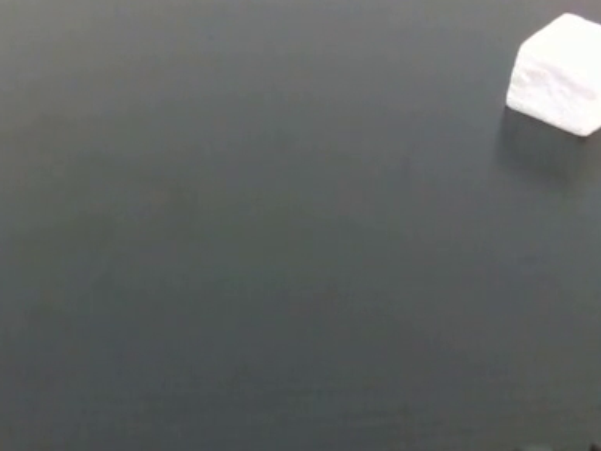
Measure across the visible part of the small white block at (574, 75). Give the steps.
Real size ≈ 4.3 cm
Opposite edges: (557, 126), (593, 22)
Size in pixels = √((593 − 557)² + (126 − 22)²) = 110 px
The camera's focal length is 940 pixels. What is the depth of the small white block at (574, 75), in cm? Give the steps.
Depth = focal length × real size / size in pixels = 940 × 4.3 / 110 = 36.7 cm
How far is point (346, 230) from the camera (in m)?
0.304
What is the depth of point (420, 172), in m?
0.330
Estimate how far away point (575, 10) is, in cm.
43.0
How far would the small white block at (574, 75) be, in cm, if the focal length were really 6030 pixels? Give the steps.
Depth = focal length × real size / size in pixels = 6030 × 4.3 / 110 = 235.7 cm
